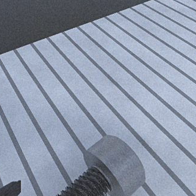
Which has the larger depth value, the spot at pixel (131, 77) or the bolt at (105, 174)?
It's the spot at pixel (131, 77).
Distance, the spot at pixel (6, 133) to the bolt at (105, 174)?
Straight line: 10.4 centimetres.
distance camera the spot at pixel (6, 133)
22.2 centimetres or so.
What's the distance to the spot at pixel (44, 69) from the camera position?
Estimated at 27.8 centimetres.
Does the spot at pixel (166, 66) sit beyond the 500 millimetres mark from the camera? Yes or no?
no
